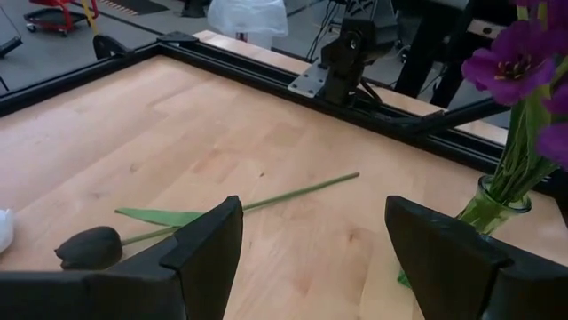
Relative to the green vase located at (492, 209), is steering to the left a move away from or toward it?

away from

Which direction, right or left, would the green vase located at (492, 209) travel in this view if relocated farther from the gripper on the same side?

right

